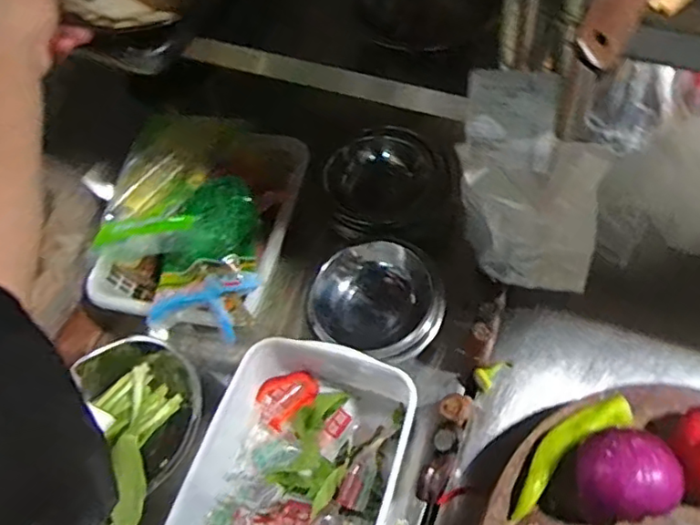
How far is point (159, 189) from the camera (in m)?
0.771
